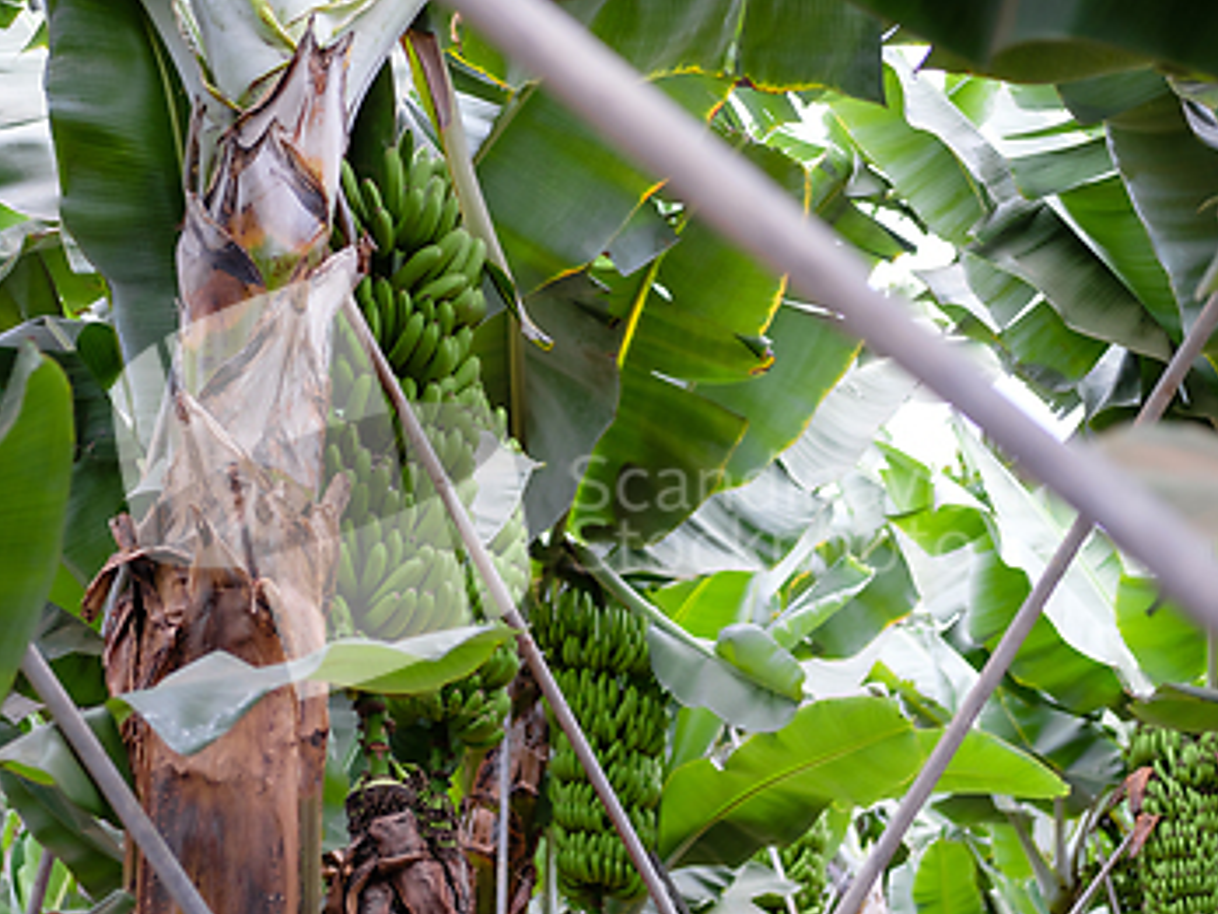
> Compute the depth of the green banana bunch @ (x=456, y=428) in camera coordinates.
215.4 centimeters
